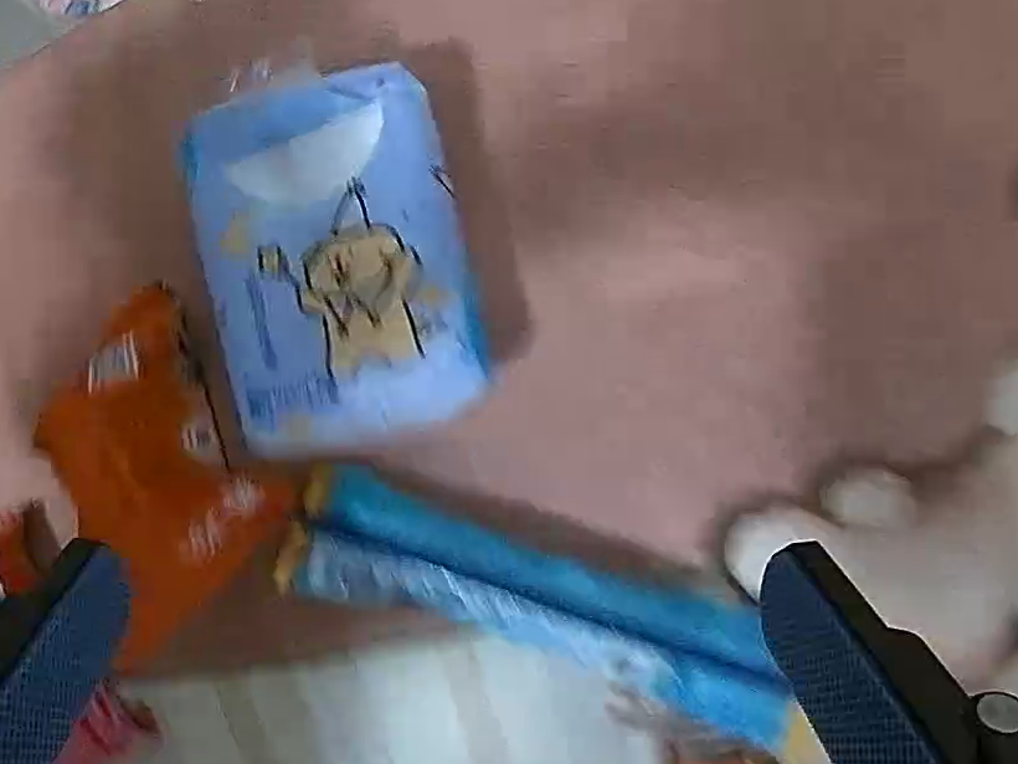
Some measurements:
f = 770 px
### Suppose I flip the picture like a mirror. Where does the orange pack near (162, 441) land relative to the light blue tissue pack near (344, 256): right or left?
right

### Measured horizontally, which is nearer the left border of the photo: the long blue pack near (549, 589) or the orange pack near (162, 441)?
the orange pack

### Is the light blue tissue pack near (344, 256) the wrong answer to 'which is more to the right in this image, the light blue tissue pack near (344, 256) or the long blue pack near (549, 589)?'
yes

